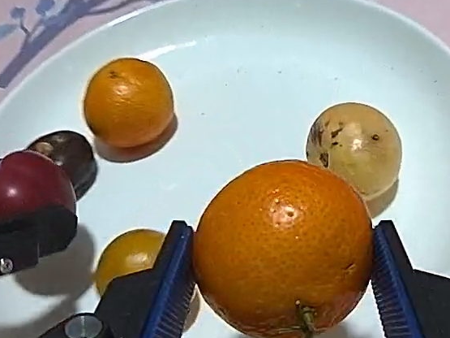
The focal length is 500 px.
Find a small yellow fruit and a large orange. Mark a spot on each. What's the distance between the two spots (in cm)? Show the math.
Small yellow fruit: pixel (355, 142), depth: about 19.3 cm
Large orange: pixel (283, 241), depth: about 10.5 cm
Gap across the image: about 3.2 cm
Depth gap = 19.3 - 10.5 = 8.8 cm
Total distance = sqrt(gap across the image^2 + depth gap^2) = sqrt(3.2^2 + 8.8^2) = 9.4 cm
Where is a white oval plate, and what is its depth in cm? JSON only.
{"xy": [251, 62], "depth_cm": 29.5}
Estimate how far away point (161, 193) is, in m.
0.233
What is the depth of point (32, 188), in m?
0.172
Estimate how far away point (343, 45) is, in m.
0.282
